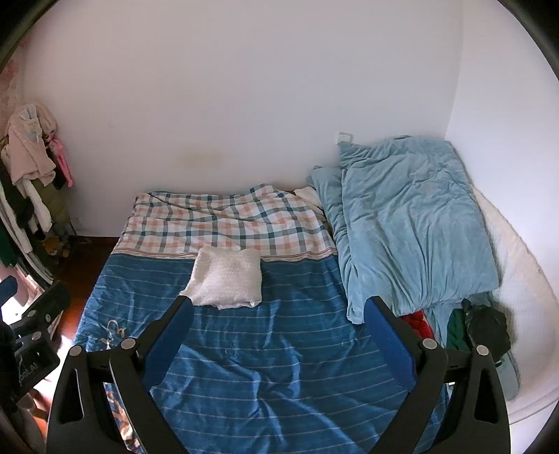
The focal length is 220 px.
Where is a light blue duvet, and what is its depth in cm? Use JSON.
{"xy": [409, 223], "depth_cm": 79.0}
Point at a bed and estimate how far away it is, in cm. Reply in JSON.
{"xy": [265, 349], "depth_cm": 62.7}
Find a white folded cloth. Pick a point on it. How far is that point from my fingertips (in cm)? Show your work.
Where the fingertips would meet: at (278, 297), depth ≈ 12.9 cm
White folded cloth: at (227, 281), depth ≈ 72.8 cm
Forward = object depth - fingertip depth = 72.8 - 12.9 = 59.9 cm
Right of the fingertips ≈ -17.4 cm
Down from the fingertips ≈ 11.2 cm
Straight-line distance = sqrt(forward^2 + right^2 + down^2) = sqrt(59.9^2 + (-17.4)^2 + 11.2^2) = 63.4 cm
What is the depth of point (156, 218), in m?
1.05
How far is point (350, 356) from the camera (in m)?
0.61
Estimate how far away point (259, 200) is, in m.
1.16
